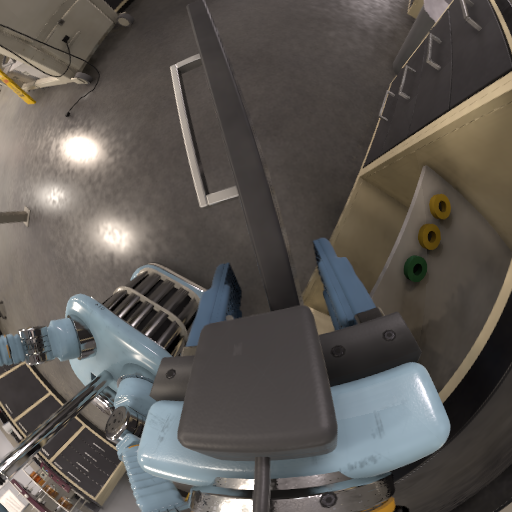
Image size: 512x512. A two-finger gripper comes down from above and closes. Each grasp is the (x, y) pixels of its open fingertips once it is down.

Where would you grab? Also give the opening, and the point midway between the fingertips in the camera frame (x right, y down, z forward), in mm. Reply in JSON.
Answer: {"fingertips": [[408, 284], [419, 251]], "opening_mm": 80, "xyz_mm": [365, 28, 412]}

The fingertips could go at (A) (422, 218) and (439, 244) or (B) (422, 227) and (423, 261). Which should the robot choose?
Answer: A

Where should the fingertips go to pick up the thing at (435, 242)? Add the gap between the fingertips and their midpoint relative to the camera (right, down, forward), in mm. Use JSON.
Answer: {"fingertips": [[426, 253], [429, 219]], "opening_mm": 81, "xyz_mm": [400, -46, 397]}

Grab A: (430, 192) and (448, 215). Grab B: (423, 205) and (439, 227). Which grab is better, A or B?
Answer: A

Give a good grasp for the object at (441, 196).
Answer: [[436, 189], [440, 223]]

